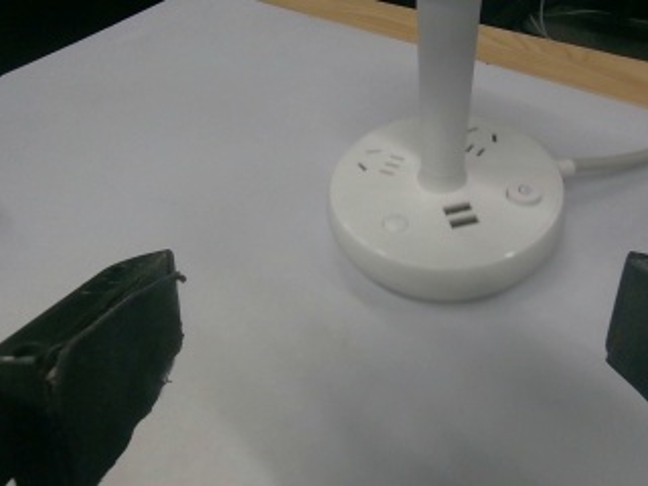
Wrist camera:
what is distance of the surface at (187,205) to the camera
Around 11.1 inches
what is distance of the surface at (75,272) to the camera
Around 10.2 inches
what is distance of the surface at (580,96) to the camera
Around 11.6 inches
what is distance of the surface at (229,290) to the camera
Around 9.1 inches
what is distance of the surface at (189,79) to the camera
Around 15.4 inches
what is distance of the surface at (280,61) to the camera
Around 15.4 inches
